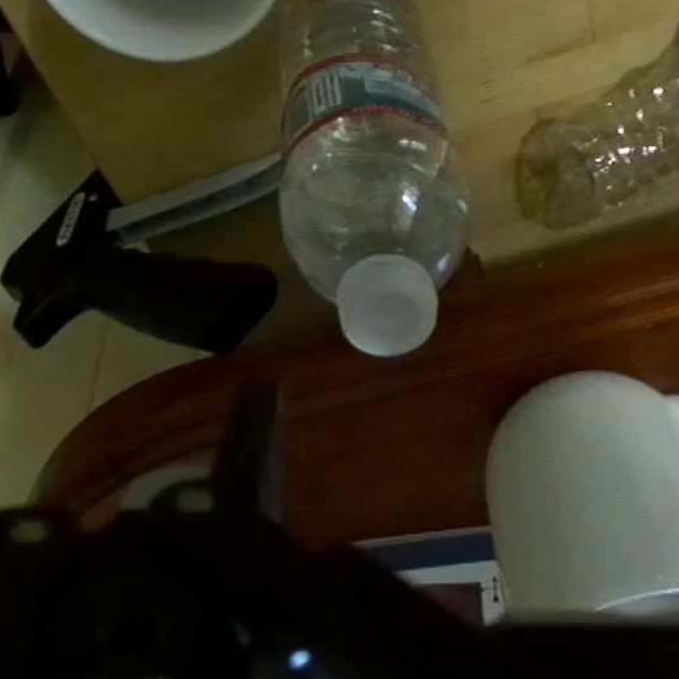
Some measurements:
Using the usual image convention with the origin at the top-left corner, which has a greater row index: the white cap at column 387, row 298 or the bottle at column 370, row 191? -> the white cap
Viewed upside down, would the bottle at column 370, row 191 look lower in the photo than the mug at column 625, row 539? -> yes
Which way would a fan aimed from the white cap at column 387, row 298 at the mug at column 625, row 539 push the air, right or left as seen by the camera? -> right
If you pan a magnifier downward starting at the photo's top edge, which of the mug at column 625, row 539 or the white cap at column 387, row 298 does it pass over first? -> the white cap
Seen from the camera, is the motion right or left when the hand shifts sideways from where the mug at column 625, row 539 is to where the bottle at column 370, row 191 is? -> left
